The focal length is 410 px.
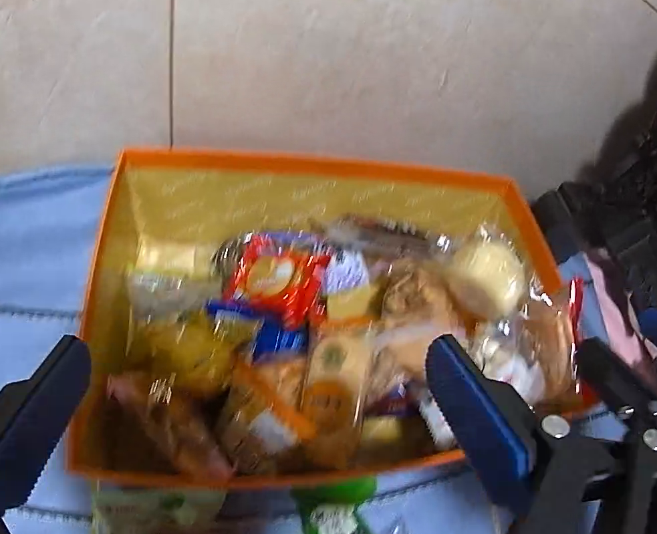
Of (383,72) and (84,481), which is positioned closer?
(84,481)

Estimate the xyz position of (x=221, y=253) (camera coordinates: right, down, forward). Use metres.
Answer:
(-0.091, -0.011, 0.345)

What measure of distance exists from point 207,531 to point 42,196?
1.096 ft

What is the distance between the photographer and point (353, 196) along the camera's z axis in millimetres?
336

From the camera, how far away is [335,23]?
27.5cm

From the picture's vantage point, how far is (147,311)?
0.281 meters

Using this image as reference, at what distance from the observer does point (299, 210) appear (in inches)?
13.27

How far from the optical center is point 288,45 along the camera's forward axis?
0.938 ft

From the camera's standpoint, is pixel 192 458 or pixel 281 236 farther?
pixel 281 236

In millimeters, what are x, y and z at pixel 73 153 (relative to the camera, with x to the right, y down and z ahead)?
(-240, -106, 327)

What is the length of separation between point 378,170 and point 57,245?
0.940 feet

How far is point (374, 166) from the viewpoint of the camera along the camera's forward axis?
313 mm

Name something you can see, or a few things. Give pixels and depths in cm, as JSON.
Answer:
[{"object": "blue cloth", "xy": [8, 267], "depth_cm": 28.3}, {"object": "green packet", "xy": [332, 517], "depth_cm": 23.3}, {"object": "tiled wall", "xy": [262, 19], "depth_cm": 26.3}, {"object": "orange box", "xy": [102, 320], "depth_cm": 20.8}]

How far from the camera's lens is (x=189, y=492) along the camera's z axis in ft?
0.752

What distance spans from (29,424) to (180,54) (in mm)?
292

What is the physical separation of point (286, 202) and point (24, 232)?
24.8cm

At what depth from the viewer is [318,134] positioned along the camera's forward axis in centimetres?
36.5

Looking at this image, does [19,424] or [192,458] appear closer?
[19,424]
